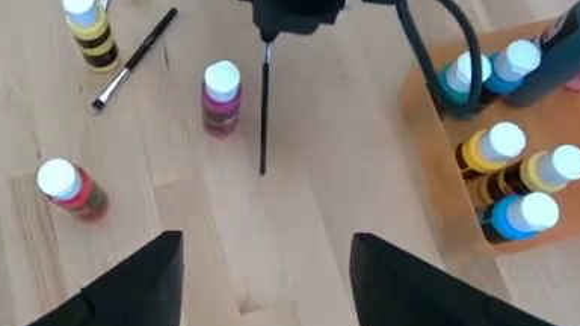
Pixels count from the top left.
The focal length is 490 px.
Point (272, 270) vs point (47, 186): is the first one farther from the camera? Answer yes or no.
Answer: Yes.
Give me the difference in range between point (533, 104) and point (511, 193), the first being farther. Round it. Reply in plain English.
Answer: Around 8 cm deeper.
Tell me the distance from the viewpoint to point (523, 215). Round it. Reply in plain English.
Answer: Approximately 38 cm.
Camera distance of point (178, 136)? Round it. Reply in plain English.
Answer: About 46 cm from the camera.
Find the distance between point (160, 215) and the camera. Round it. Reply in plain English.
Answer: I'd estimate 43 cm.
